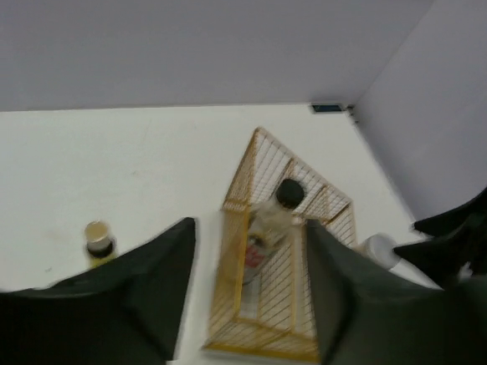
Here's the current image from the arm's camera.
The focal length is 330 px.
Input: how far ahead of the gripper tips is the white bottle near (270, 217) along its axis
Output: 134 millimetres
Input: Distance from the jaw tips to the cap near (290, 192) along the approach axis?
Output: 137 millimetres
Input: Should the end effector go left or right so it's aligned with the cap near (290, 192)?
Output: Right
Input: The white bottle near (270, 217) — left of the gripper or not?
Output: Nope
